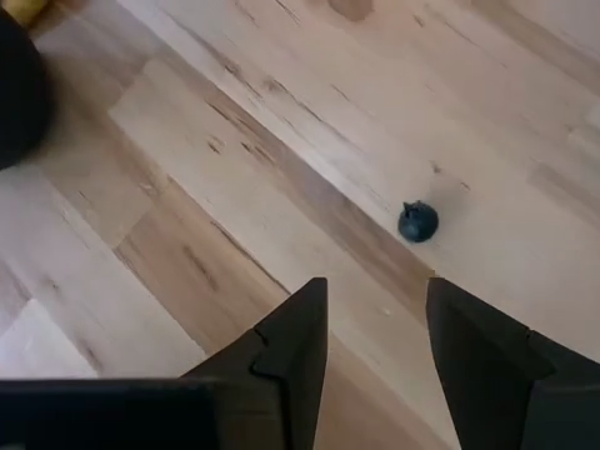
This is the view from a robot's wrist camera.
### fingertips to the small dark round toy berry located at 418,223, full move in tool frame pls
Reply in plain English.
The move is 1.5 cm to the right, 0.7 cm up and 4.2 cm forward.

